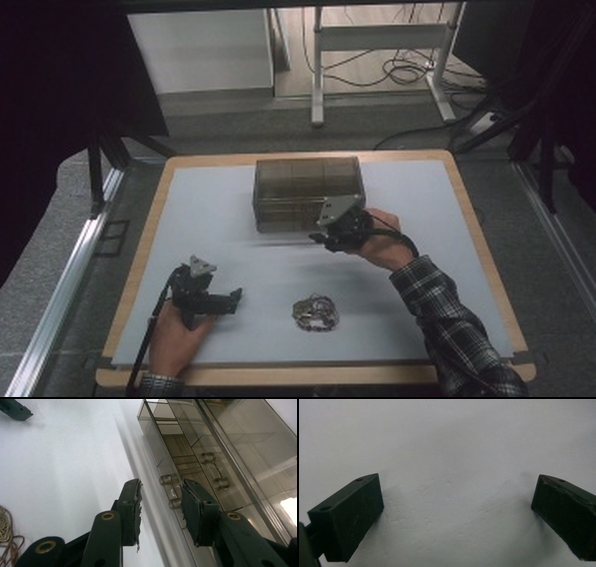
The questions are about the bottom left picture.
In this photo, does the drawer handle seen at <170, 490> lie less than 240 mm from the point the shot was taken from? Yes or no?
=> Yes
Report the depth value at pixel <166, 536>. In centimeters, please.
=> Around 18.3 cm.
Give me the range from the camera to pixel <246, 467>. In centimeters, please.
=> Roughly 11.8 cm from the viewpoint.
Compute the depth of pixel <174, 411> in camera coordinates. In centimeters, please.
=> It's 17.1 cm away.
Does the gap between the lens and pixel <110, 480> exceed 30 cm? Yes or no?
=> No
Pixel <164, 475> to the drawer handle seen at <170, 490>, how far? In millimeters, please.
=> Estimated: 16 mm.
